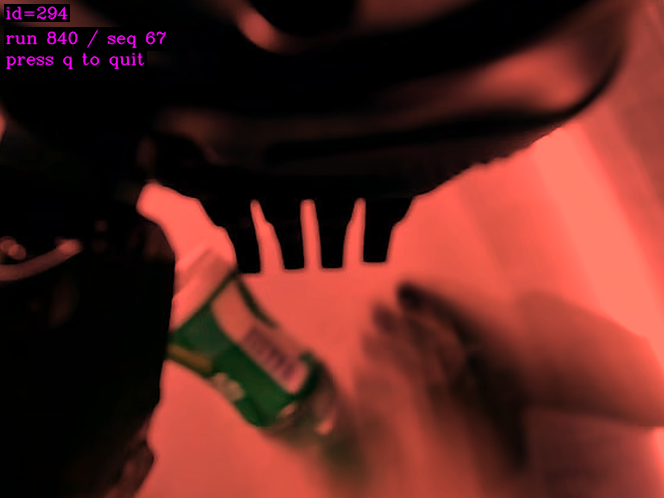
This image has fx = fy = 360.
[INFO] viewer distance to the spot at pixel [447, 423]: 14 centimeters
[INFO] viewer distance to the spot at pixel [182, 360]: 15 centimeters
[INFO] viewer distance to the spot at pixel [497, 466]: 12 centimeters
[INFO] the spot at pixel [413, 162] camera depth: 7 centimeters
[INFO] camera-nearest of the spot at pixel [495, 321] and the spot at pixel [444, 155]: the spot at pixel [444, 155]
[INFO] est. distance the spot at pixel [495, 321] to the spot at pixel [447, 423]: 5 centimeters
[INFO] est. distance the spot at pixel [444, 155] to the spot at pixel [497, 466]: 12 centimeters
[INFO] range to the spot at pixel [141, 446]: 8 centimeters
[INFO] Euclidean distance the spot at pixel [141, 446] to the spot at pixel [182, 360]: 7 centimeters
